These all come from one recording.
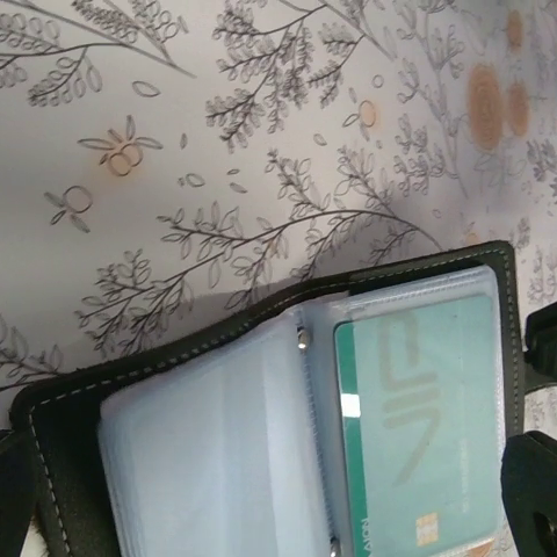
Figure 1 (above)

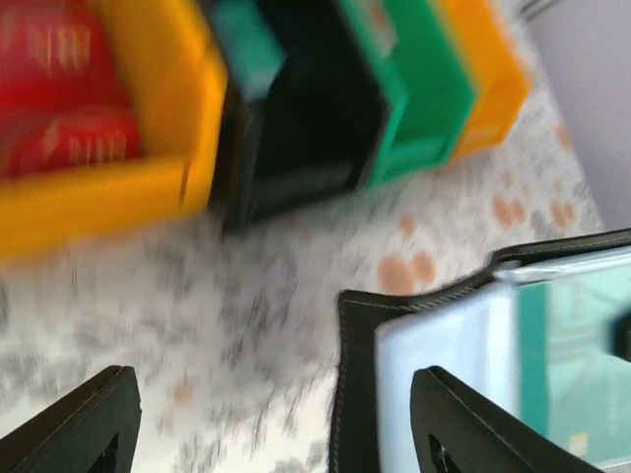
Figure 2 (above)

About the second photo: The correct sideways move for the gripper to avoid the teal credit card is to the left.
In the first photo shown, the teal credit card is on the right.
